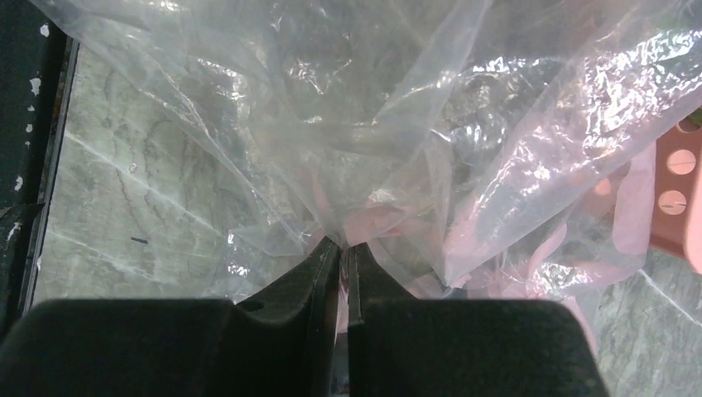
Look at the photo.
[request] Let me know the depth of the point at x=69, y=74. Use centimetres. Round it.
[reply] 14 centimetres.
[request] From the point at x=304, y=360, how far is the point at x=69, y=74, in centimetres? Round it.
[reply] 15 centimetres.
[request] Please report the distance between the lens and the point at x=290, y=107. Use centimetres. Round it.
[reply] 16 centimetres.
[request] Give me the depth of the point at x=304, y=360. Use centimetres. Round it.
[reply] 6 centimetres.
